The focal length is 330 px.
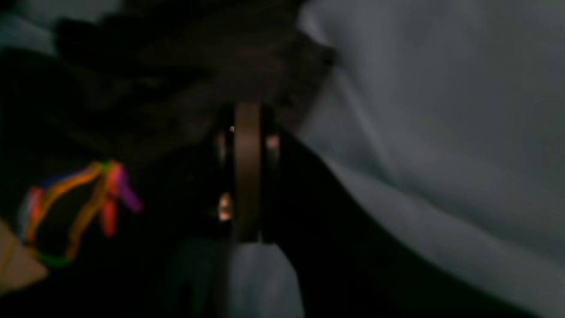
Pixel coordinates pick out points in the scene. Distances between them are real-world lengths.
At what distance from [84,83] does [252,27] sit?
150mm

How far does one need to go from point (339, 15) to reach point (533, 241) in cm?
15.5

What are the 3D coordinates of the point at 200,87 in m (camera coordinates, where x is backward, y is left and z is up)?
(-0.224, 0.058, 0.050)

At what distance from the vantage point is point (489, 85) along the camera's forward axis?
17.4cm

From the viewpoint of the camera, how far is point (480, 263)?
167 mm

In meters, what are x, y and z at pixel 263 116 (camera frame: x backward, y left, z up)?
(-0.097, 0.006, 0.013)

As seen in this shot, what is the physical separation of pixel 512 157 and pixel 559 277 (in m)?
0.056

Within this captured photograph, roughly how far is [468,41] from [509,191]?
3.14 inches

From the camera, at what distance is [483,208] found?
0.169m

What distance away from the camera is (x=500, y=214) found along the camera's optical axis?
16.7 cm

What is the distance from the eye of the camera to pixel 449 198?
0.174 m

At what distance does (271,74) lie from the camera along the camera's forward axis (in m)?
0.209

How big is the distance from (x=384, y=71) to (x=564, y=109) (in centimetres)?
8.4

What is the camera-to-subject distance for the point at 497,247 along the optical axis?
0.545 ft

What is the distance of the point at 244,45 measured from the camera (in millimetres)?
217

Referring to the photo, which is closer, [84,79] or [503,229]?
[503,229]

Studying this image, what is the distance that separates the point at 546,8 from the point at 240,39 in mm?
169

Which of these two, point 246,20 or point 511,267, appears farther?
point 246,20

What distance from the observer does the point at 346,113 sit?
7.59 inches

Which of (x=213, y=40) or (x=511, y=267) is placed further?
(x=213, y=40)

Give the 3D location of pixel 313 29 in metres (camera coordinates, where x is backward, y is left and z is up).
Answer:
(-0.205, -0.019, 0.082)
